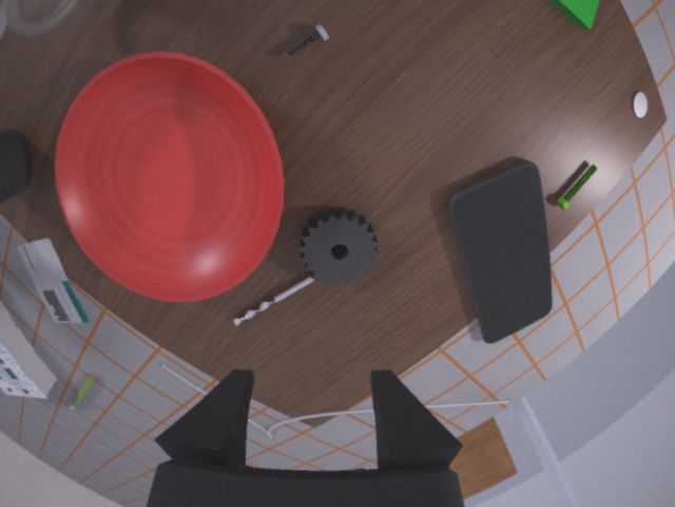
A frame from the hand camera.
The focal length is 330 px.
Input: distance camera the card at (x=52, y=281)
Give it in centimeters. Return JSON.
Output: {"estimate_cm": 21.0}
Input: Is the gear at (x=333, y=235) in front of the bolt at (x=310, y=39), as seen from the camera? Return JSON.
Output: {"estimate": false}
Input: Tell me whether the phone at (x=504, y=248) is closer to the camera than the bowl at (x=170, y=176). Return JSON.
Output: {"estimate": false}
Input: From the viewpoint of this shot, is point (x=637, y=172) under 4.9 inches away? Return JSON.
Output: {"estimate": false}
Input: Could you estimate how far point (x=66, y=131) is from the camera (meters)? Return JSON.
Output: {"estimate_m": 0.133}
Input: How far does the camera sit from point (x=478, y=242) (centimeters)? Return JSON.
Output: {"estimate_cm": 20.9}
